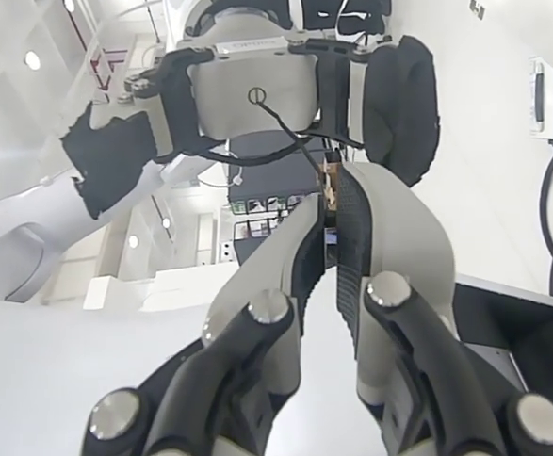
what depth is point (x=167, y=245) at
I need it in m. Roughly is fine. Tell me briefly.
I'd say 6.12 meters.
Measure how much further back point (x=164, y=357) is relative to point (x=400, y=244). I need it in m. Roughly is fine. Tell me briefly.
About 0.28 meters.
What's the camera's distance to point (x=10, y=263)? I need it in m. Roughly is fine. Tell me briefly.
Point (x=10, y=263) sits about 0.54 meters away.
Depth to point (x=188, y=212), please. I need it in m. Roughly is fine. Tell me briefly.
Depth: 6.20 meters.
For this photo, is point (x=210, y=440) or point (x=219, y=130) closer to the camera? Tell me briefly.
Point (x=210, y=440) is nearer.
